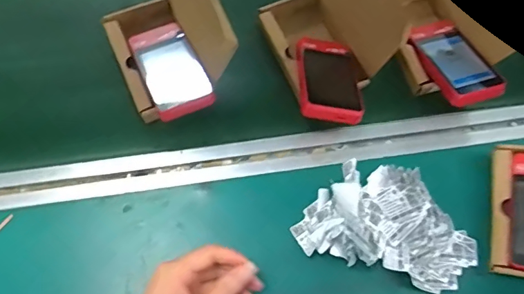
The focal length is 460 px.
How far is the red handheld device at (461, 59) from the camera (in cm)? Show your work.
Edge pixels: (417, 26), (486, 100)
Actual size ≈ 11.6 cm
Size in pixels = √((486 - 417)² + (100 - 26)²) = 101 px
Depth = focal length · actual size / size in pixels = 460 · 11.6 / 101 = 52.8 cm
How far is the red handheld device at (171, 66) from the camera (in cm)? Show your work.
Edge pixels: (154, 28), (191, 113)
Actual size ≈ 10.2 cm
Size in pixels = √((191 - 154)² + (113 - 28)²) = 93 px
Depth = focal length · actual size / size in pixels = 460 · 10.2 / 93 = 50.5 cm
